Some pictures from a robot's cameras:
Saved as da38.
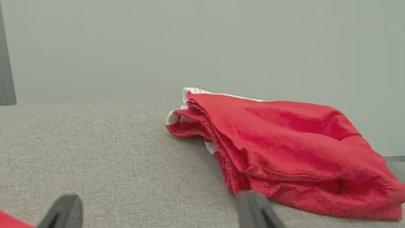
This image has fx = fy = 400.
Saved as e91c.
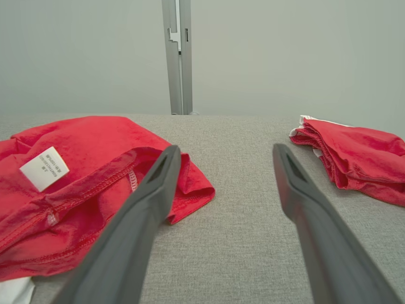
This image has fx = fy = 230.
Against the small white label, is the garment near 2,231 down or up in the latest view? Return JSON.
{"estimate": "down"}

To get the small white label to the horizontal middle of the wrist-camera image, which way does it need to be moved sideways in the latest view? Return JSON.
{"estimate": "right"}

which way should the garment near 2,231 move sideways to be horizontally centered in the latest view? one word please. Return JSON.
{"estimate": "right"}

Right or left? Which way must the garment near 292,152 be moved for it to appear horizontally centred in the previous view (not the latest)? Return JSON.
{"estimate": "left"}

